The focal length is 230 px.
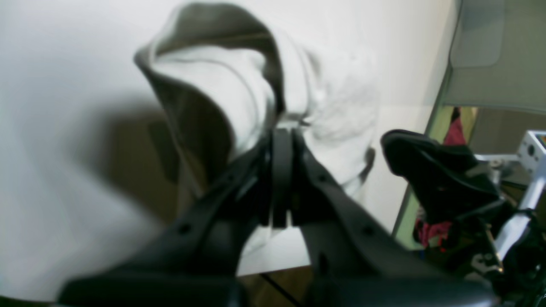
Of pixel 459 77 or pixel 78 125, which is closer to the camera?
pixel 78 125

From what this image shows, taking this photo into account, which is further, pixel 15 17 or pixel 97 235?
pixel 97 235

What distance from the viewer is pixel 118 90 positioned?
0.130m

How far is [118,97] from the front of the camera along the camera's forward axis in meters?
0.131

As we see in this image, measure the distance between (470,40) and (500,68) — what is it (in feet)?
0.351

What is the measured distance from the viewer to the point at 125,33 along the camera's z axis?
128 millimetres

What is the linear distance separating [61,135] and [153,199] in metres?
0.062

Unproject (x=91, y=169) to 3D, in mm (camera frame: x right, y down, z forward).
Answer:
(-105, 8, 129)

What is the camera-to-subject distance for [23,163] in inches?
4.33

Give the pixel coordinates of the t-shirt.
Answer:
[213,85]

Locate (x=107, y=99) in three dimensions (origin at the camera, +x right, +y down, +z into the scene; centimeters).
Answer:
(-9.4, -3.2, 12.8)

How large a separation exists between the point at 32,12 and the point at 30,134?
0.057 metres

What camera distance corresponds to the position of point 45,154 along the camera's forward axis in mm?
115

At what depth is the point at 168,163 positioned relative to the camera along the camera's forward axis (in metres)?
0.159

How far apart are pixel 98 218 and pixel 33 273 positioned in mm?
39

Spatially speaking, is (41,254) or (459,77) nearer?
(41,254)

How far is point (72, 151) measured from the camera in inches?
4.80

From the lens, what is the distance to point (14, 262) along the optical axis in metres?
0.114
